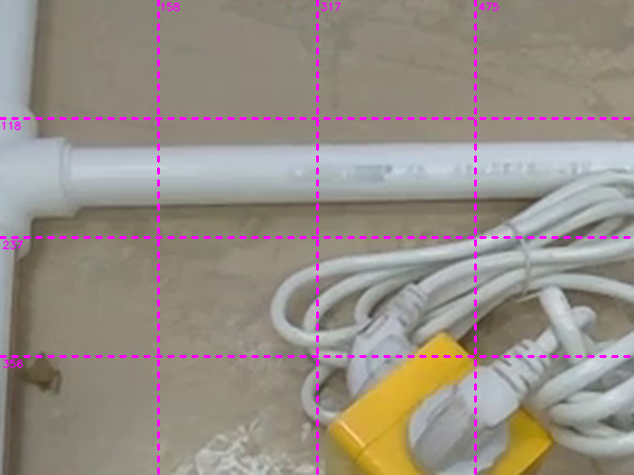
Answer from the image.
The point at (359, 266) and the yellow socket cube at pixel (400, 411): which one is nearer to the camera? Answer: The yellow socket cube at pixel (400, 411)
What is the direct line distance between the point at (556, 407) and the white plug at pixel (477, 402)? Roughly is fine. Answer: 29 mm
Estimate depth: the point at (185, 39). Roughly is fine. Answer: 526 mm
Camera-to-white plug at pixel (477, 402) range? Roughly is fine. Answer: 324 mm
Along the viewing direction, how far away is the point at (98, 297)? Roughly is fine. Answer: 445 mm
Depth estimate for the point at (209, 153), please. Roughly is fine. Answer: 455 mm
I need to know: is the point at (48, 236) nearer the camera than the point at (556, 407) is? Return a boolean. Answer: False
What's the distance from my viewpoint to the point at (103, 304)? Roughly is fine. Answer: 443 mm
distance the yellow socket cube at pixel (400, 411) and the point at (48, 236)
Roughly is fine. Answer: 194 mm
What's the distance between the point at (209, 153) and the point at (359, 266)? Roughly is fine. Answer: 81 mm
